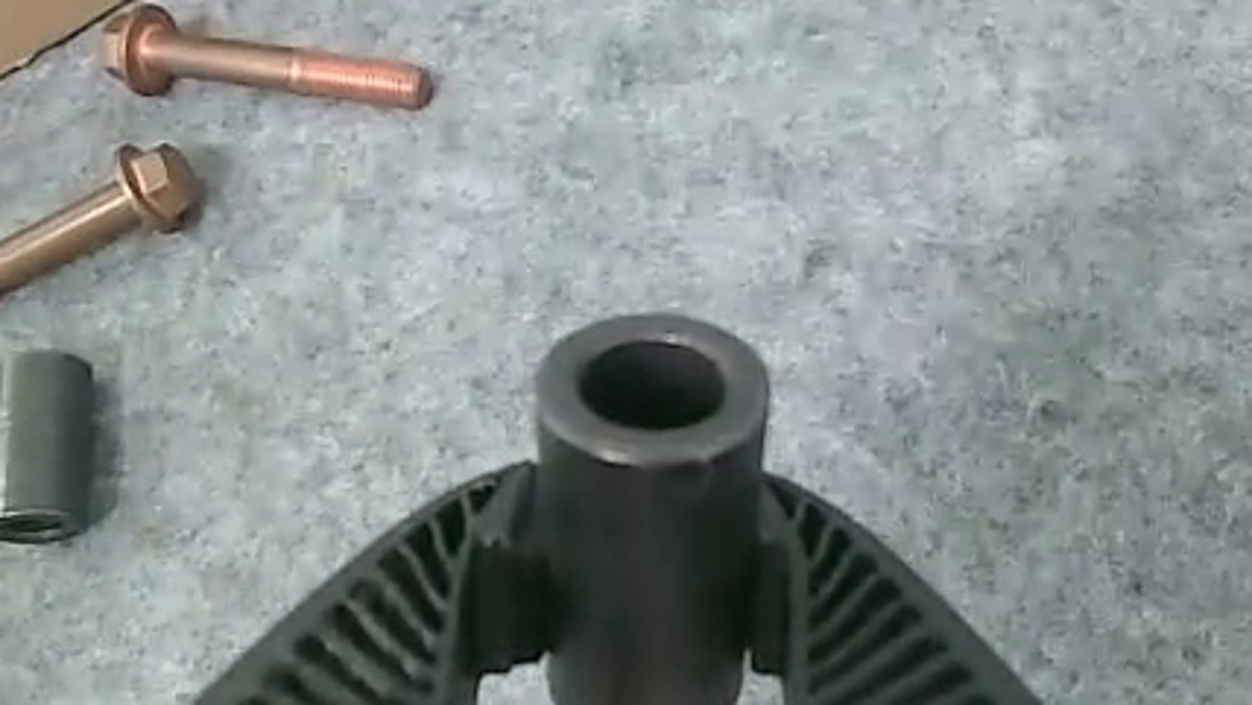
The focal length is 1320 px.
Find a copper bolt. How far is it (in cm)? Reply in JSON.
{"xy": [147, 51], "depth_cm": 29.5}
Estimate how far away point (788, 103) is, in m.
0.27
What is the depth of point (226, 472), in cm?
25.9
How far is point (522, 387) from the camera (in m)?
0.26
